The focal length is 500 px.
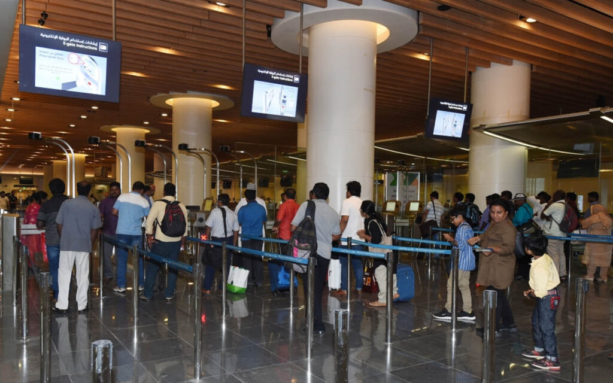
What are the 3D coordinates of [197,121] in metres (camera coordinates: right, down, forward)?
(-3.44, -2.19, 15.73)

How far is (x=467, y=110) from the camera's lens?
11.0m

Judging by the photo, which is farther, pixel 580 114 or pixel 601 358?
pixel 580 114

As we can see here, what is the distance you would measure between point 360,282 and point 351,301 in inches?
36.7

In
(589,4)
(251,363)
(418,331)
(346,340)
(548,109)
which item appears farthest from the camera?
(548,109)

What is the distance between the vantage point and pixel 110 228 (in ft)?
28.5

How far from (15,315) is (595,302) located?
331 inches

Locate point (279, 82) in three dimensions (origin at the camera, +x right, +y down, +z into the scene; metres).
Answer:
(-0.44, -1.76, 8.11)

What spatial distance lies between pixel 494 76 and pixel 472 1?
4.01 m

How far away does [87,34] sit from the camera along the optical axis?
945 cm

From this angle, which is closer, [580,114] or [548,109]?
[580,114]

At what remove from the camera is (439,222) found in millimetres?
11578

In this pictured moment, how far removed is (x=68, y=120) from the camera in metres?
20.6

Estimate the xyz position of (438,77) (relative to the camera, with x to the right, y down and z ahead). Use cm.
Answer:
(342, -296, 1297)

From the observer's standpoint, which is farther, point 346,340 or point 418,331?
point 418,331

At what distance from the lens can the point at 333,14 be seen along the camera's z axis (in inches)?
324

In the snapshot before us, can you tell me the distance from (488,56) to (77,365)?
993 centimetres

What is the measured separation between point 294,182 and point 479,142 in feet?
17.9

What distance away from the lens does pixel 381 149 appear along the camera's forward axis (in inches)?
603

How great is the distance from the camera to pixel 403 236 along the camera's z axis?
47.4 ft

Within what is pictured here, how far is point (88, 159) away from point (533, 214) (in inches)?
1582

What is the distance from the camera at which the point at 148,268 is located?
25.2 ft

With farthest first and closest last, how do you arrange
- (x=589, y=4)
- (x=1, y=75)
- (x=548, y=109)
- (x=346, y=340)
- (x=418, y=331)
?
1. (x=548, y=109)
2. (x=1, y=75)
3. (x=589, y=4)
4. (x=418, y=331)
5. (x=346, y=340)
